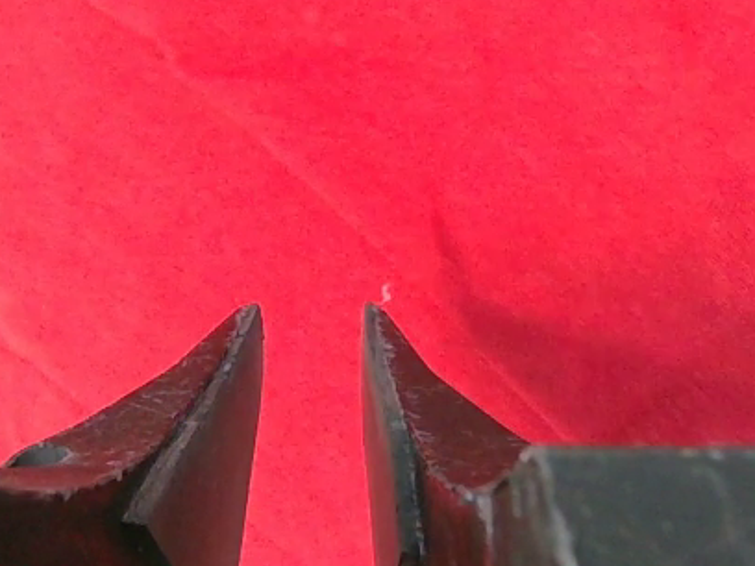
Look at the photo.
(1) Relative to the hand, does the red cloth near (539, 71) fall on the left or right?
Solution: right
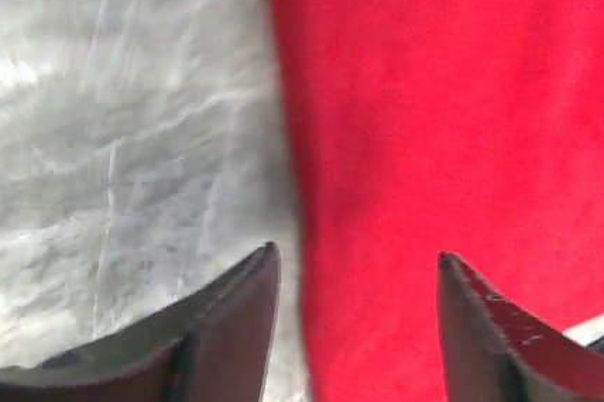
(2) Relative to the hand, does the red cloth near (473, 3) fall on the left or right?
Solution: right
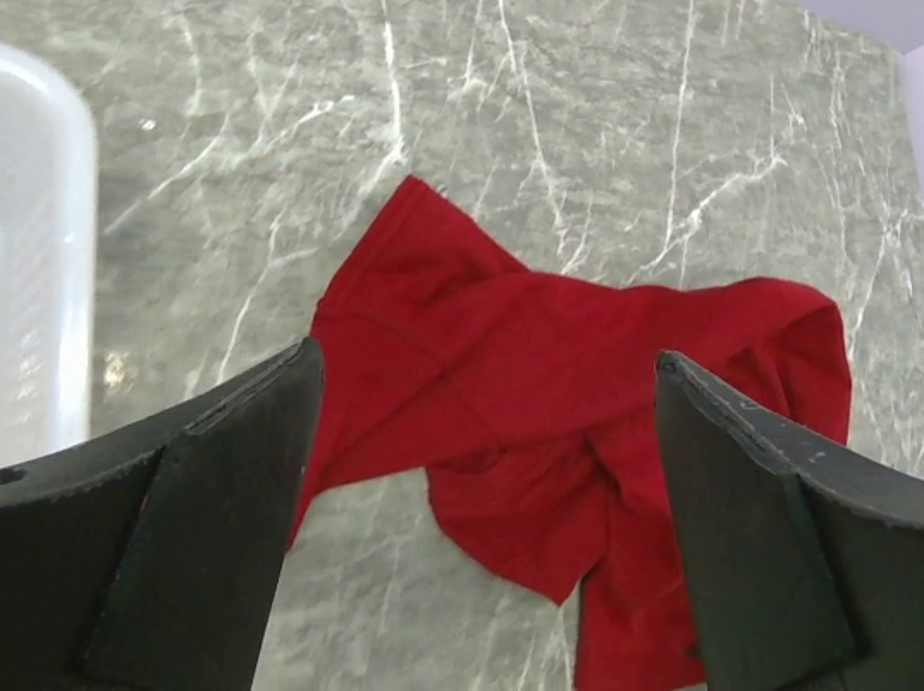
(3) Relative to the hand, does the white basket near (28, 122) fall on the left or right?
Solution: left
